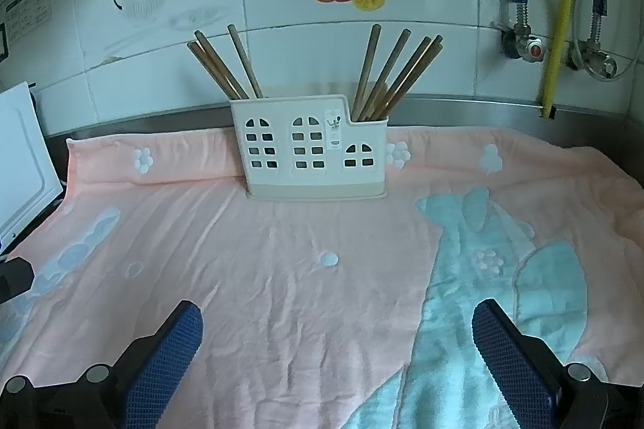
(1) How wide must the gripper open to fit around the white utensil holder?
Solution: about 0.19 m
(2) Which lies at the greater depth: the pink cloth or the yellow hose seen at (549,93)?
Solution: the yellow hose
